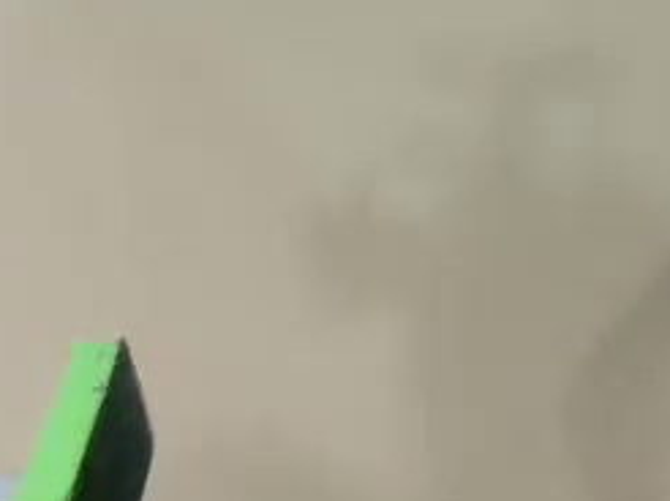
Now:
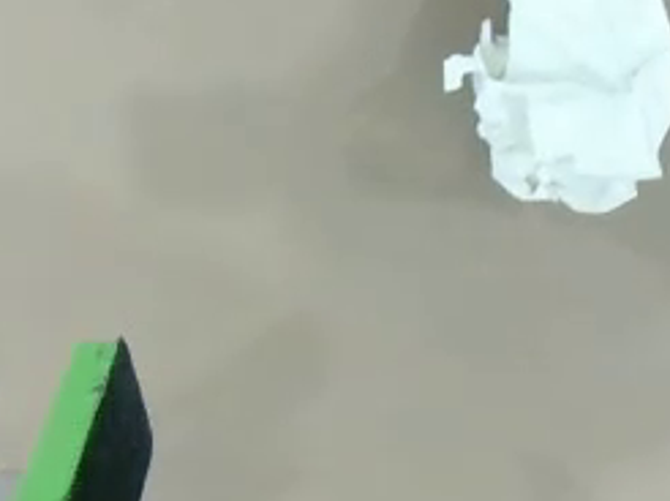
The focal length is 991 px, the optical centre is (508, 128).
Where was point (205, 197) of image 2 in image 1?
[235, 249]
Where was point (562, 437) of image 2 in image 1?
[454, 357]
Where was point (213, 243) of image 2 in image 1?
[243, 274]
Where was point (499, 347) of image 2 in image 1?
[404, 305]
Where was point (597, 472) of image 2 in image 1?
[482, 378]
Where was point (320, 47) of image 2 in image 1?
[280, 158]
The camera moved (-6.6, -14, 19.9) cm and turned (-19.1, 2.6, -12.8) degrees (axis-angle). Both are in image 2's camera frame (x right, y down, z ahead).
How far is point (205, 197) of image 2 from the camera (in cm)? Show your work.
Match in image 1: (235, 249)
Lens distortion: too large to triangulate
Depth by eye ≈ 23.5 cm
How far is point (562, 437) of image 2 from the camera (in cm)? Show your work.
Match in image 1: (454, 357)
Lens distortion: too large to triangulate
Depth by eye ≈ 26.0 cm
